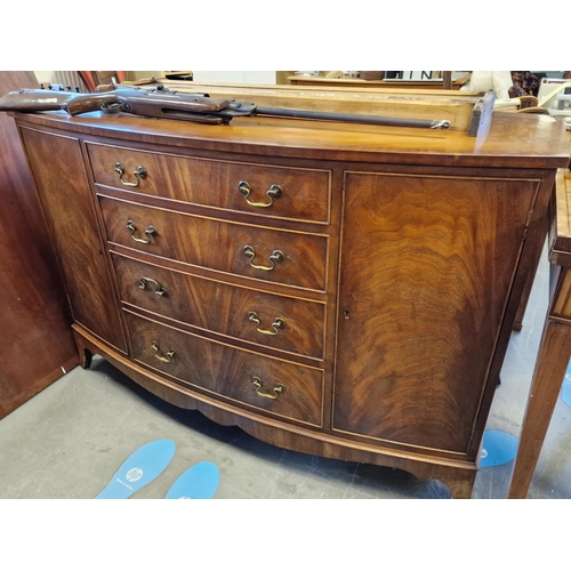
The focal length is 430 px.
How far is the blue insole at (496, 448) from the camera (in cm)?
138.9
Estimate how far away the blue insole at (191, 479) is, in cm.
128.6
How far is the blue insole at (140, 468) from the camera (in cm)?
133.9
